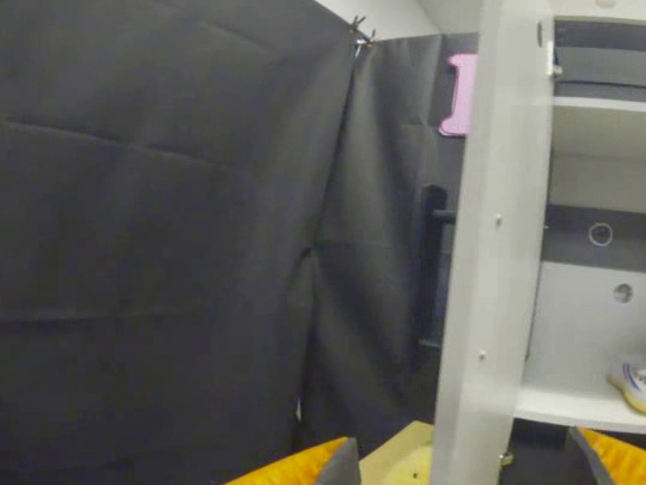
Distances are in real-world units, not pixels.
Prompt: What's the as-the-crow-flies distance from point <568, 358> to point <268, 135>?
Response: 995 millimetres

Prompt: What's the as-the-crow-flies distance from point <248, 2> to point <481, 230>?
Response: 1149 millimetres

Prompt: What's the as-the-crow-flies distance from point <221, 273> to point <640, 71>?
Response: 1061 millimetres

Prompt: i need the depth for point <450, 138>
Response: 1041 millimetres

Prompt: Next: point <248, 2> or point <640, 71>, which is closer to the camera?
Response: point <640, 71>

Prompt: farther from camera: point <568, 358> or point <481, 230>?
Response: point <568, 358>

Prompt: Range to point <268, 135>?
Response: 1075 millimetres

Prompt: What's the distance from my viewpoint to point <221, 273>?
Response: 989 millimetres

